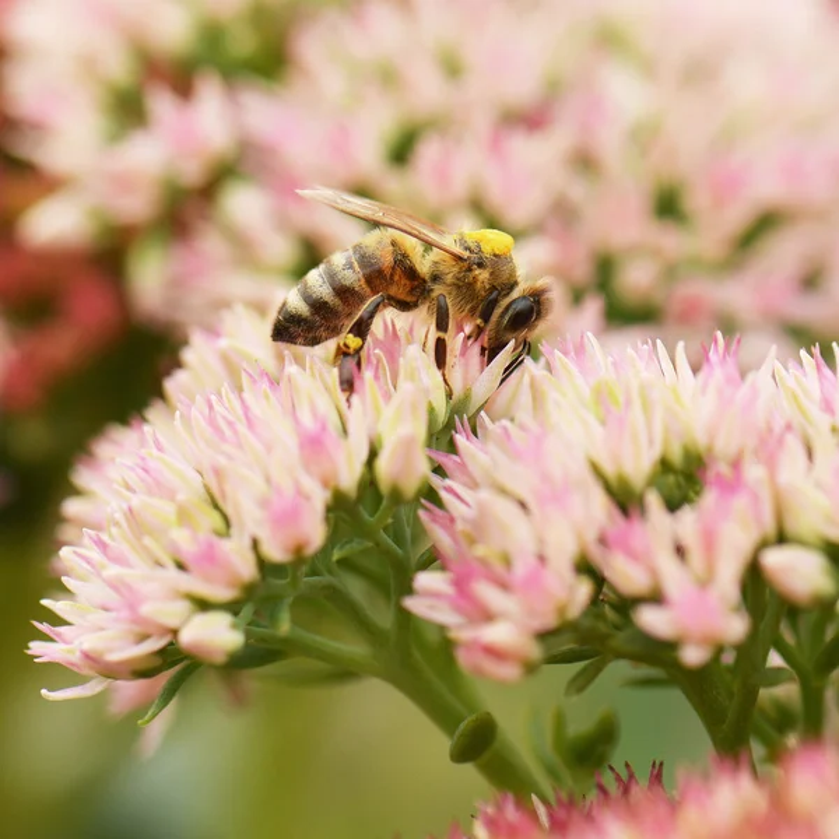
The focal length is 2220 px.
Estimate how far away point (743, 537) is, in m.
0.093
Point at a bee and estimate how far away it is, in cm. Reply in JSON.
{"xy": [411, 285], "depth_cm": 11.7}
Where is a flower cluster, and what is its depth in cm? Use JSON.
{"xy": [237, 488], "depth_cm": 9.7}
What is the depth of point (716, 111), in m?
0.144
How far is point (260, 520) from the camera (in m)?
0.097
